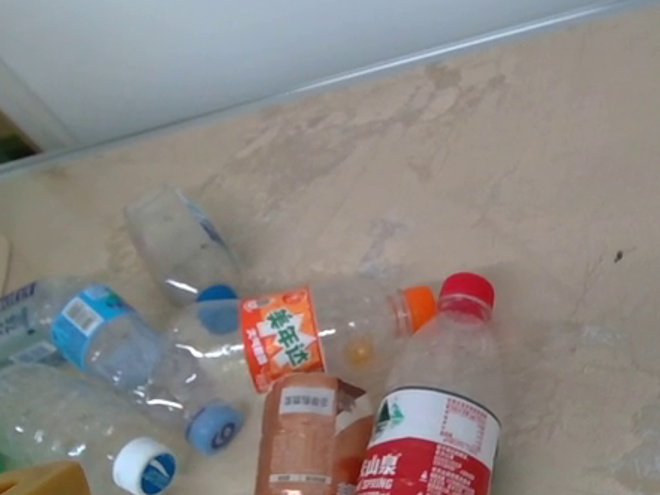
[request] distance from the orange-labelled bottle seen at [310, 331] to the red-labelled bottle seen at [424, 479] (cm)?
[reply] Roughly 11.1 cm.
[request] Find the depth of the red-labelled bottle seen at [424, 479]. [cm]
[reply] Roughly 24.5 cm.
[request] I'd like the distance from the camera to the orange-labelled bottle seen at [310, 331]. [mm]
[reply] That's 329 mm.
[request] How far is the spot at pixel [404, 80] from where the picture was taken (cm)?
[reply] About 54.4 cm.
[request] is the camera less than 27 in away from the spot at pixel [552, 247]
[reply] yes
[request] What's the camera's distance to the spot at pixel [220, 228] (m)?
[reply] 0.519 m from the camera.
